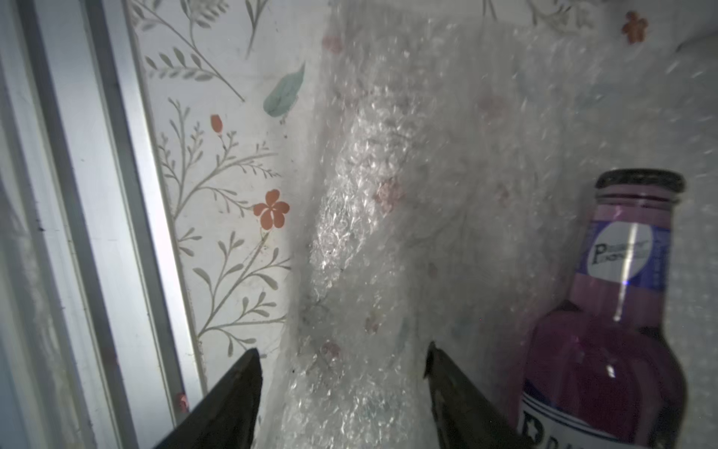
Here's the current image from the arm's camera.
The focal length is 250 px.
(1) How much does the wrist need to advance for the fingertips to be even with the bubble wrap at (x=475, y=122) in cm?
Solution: 9.1
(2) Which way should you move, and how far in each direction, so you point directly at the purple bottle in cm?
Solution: right 11.3 / down 2.2
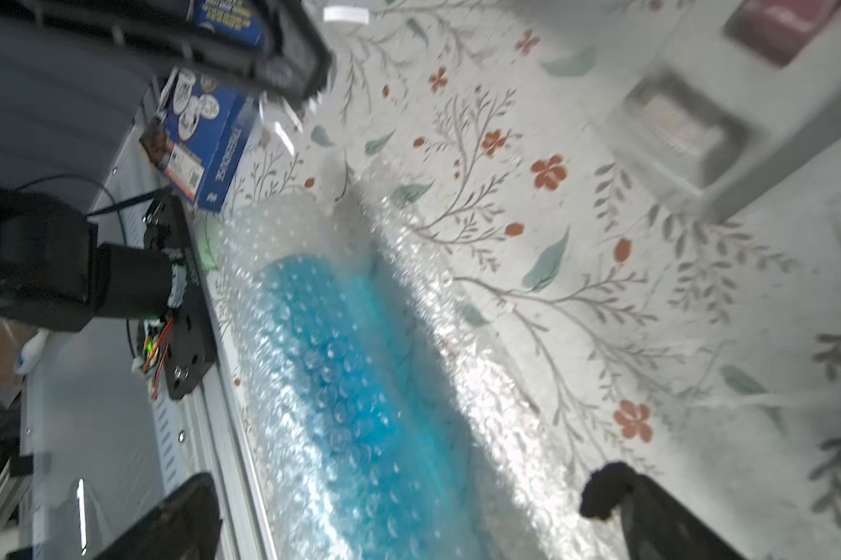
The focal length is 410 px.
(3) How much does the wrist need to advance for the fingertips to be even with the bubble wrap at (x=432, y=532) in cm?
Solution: 4.3
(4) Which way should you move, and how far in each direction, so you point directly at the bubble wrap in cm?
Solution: right 0.2 / down 7.9
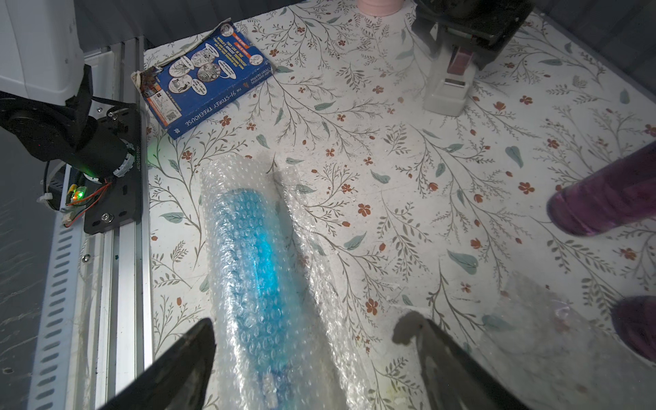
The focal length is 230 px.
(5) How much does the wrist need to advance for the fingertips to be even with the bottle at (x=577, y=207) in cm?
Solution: 14.9
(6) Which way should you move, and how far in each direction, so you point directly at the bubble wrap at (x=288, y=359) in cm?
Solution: left 2.7 / down 11.5
